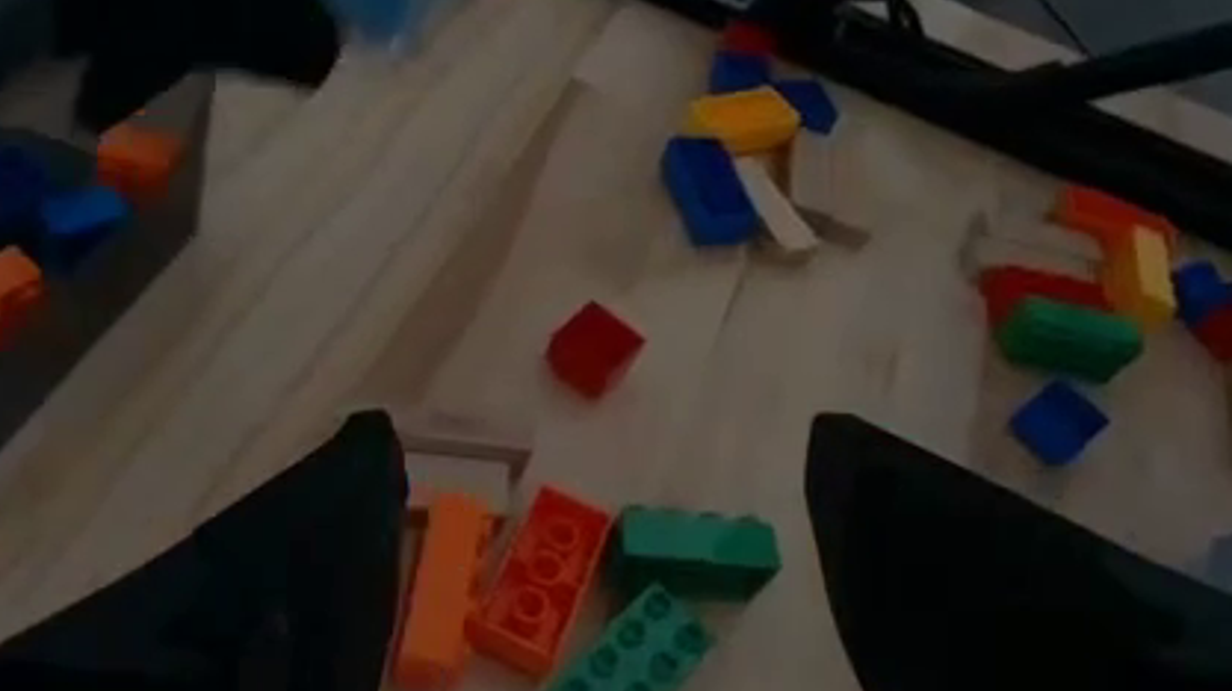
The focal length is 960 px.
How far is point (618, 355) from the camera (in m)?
0.429
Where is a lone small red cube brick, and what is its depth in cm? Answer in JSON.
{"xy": [595, 341], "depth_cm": 43.2}
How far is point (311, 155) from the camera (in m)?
0.503
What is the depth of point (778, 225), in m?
0.524
